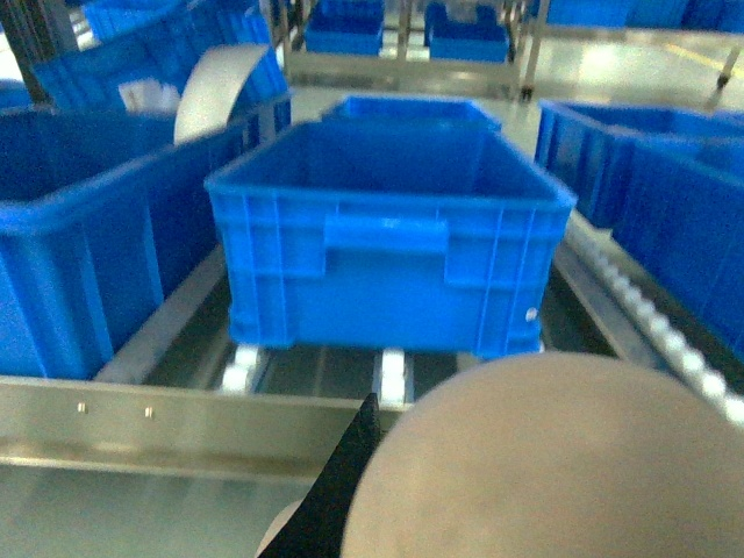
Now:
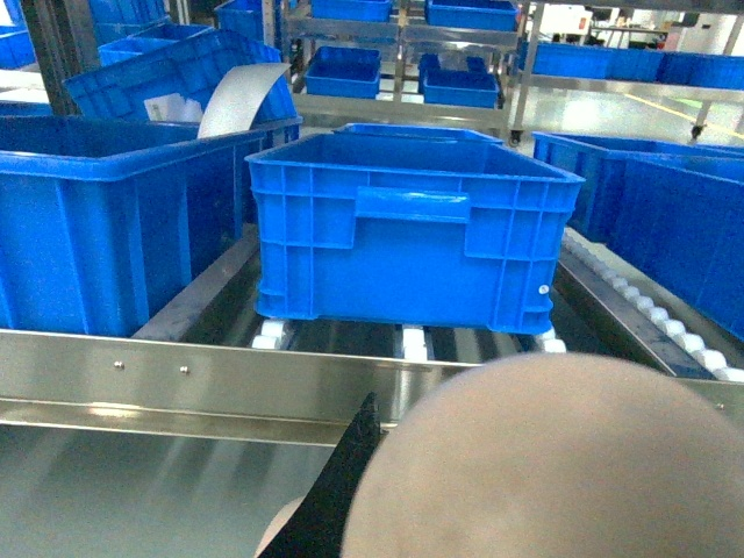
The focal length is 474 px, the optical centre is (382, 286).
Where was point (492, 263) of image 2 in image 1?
[475, 290]
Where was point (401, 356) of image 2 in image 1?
[378, 386]
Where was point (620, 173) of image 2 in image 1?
[627, 159]
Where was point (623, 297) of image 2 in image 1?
[622, 305]
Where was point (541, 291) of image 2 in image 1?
[527, 316]
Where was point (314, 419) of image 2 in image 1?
[287, 458]
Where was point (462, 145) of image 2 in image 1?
[456, 135]
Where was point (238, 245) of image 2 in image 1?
[215, 255]
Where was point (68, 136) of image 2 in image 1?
[39, 130]
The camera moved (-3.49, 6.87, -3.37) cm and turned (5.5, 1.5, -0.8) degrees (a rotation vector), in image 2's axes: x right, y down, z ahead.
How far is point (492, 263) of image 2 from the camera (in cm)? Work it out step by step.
Match in image 1: (475, 290)
Lens distortion: small
Without the rotation = (475, 290) rotated by (-5.5, -1.5, 0.8) degrees = (462, 337)
Parallax in y = 337 − 263 = 74 px
Pixels from centre = 337 − 286 = 51 px
Depth = (focal length × move down − pixels from centre × move ahead) / parallax = (474 × 6.87 − 51 × (-3.37)) / 74 = (3256.38 − (-171.87)) / 74 = 3428.25 / 74 = 46.3 cm
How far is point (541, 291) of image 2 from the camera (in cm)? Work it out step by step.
Match in image 1: (527, 316)
Lens distortion: small
Without the rotation = (527, 316) rotated by (-5.5, -1.5, 0.8) degrees = (514, 364)
Parallax in y = 364 − 291 = 73 px
Pixels from centre = 364 − 286 = 78 px
Depth = (focal length × move down − pixels from centre × move ahead) / parallax = (474 × 6.87 − 78 × (-3.37)) / 73 = (3256.38 − (-262.86)) / 73 = 3519.24 / 73 = 48.2 cm
